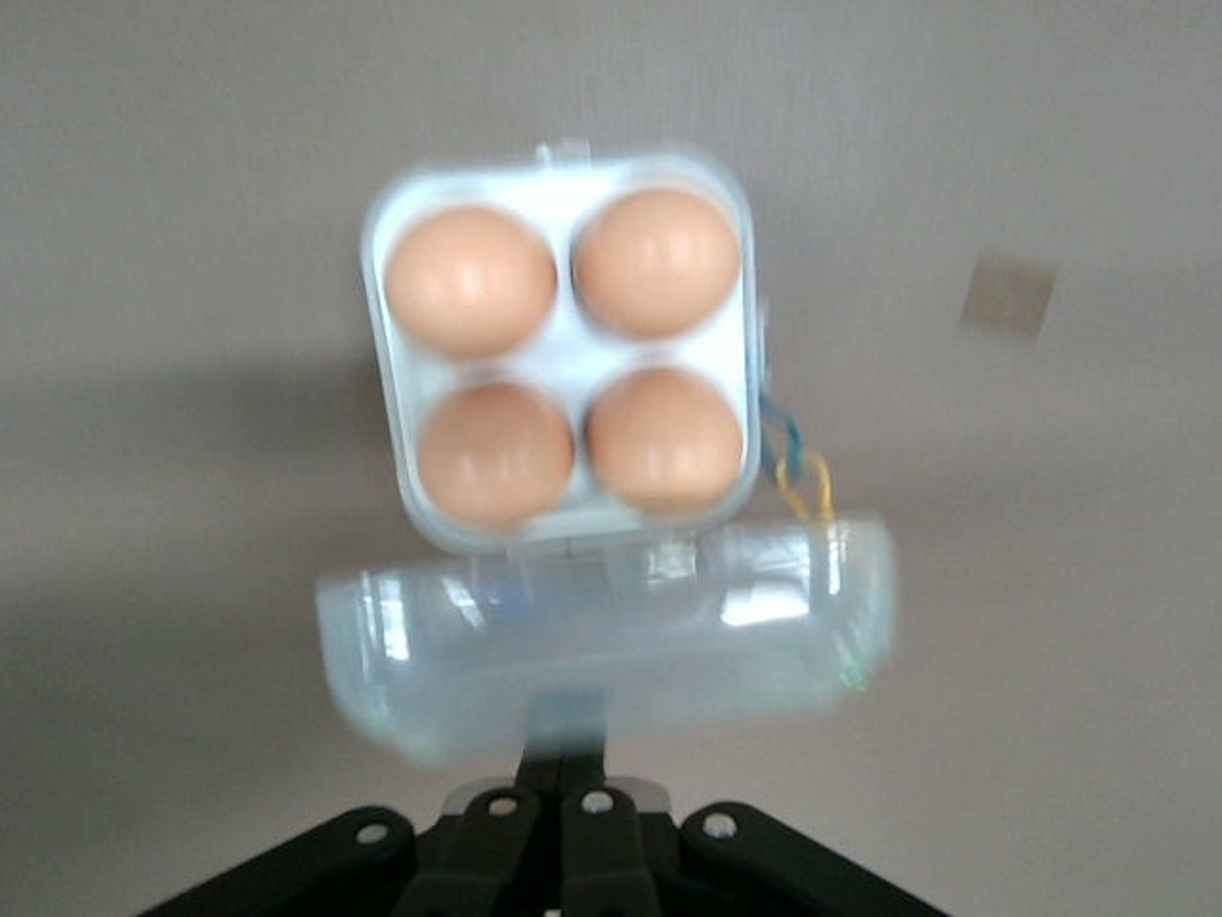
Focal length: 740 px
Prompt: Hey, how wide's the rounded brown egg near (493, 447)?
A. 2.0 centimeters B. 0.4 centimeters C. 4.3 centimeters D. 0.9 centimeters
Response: C.

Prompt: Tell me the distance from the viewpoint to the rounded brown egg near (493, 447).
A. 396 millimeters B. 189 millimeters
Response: B.

